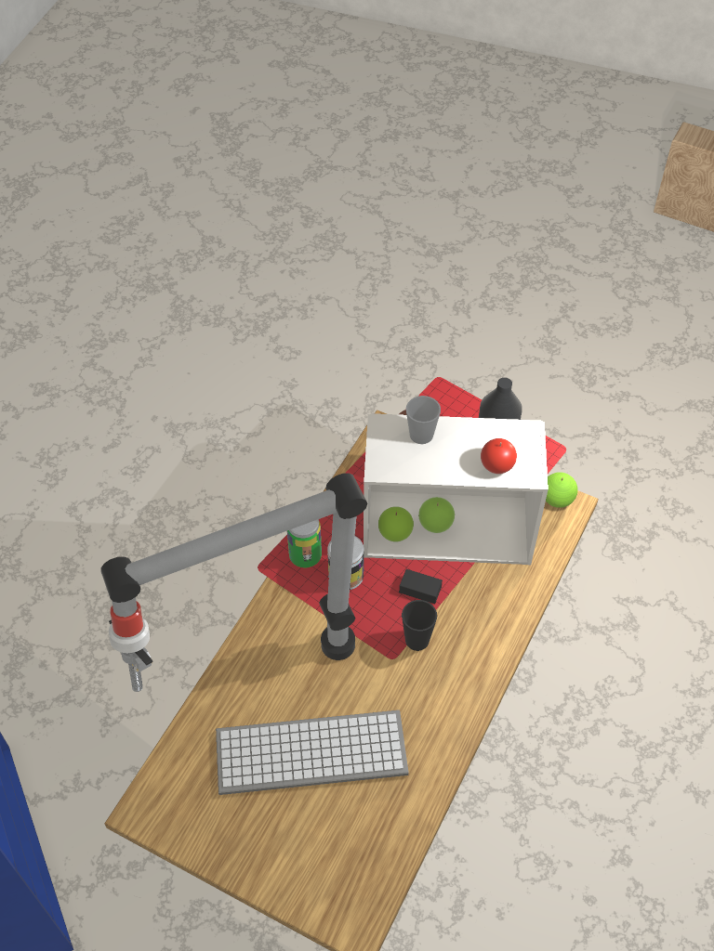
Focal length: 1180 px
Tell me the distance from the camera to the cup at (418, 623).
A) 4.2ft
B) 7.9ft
B
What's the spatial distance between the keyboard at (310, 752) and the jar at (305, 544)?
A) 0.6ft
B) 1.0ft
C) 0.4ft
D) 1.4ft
D
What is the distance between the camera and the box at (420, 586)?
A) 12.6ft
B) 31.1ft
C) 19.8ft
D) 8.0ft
D
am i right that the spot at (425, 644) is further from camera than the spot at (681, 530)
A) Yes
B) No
B
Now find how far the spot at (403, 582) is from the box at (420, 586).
0.1ft
